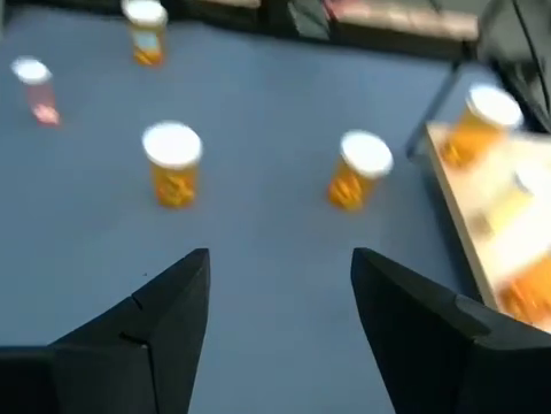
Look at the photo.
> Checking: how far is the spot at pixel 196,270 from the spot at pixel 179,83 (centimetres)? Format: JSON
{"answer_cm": 42.0}
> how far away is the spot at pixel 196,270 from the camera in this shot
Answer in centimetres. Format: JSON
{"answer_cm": 8.7}
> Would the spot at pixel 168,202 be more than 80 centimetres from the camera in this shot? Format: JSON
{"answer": false}
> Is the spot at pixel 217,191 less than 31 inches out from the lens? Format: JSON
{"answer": true}
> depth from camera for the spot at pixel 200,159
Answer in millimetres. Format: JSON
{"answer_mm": 385}
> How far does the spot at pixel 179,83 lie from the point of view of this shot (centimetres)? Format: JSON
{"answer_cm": 45.8}
